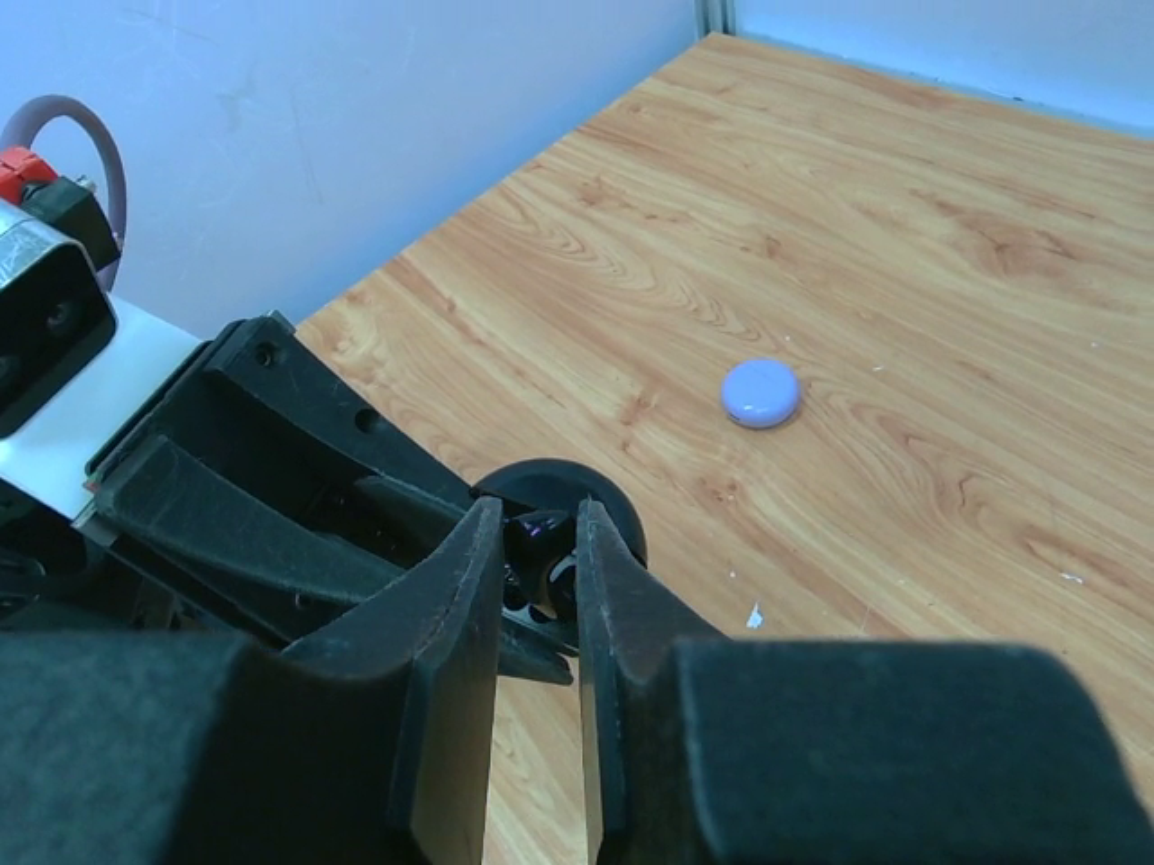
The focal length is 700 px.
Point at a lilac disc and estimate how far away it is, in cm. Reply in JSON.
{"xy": [760, 388], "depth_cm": 45.1}
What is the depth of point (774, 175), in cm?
60.5
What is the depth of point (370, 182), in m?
0.658
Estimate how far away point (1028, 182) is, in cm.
52.6
